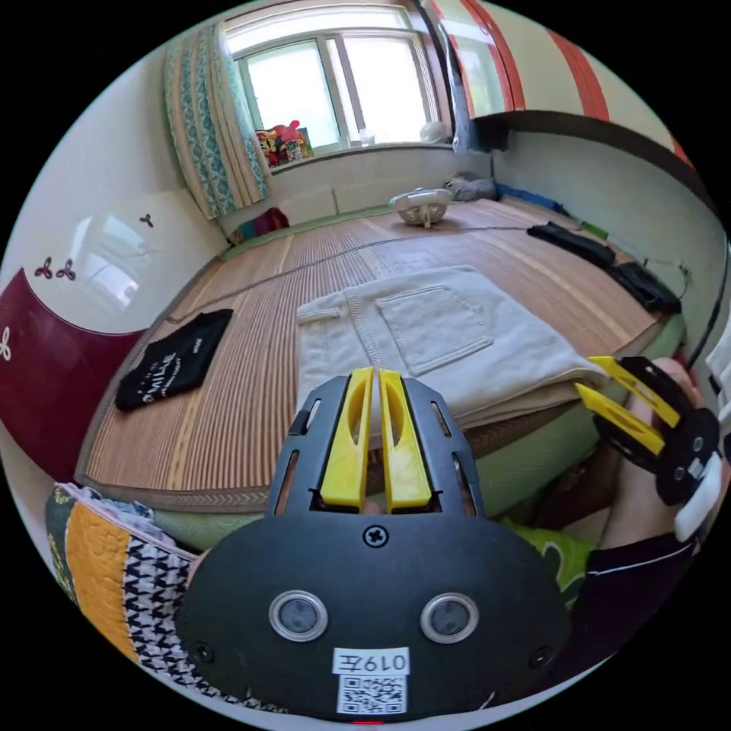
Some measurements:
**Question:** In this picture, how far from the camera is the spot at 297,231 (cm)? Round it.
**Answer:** 148

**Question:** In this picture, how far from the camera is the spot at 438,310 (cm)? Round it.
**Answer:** 40

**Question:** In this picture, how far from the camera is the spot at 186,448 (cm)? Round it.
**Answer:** 35

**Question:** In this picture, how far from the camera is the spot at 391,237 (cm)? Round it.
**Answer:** 91

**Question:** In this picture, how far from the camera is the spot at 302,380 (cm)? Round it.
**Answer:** 34

